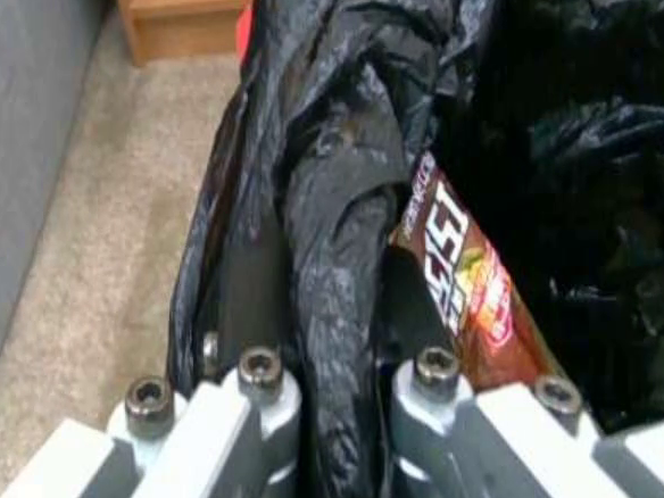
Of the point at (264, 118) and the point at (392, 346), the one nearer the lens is the point at (392, 346).
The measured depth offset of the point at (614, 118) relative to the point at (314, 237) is 78 mm.
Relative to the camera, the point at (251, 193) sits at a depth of 123 mm.
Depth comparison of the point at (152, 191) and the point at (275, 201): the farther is the point at (152, 191).
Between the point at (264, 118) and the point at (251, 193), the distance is 14 mm.
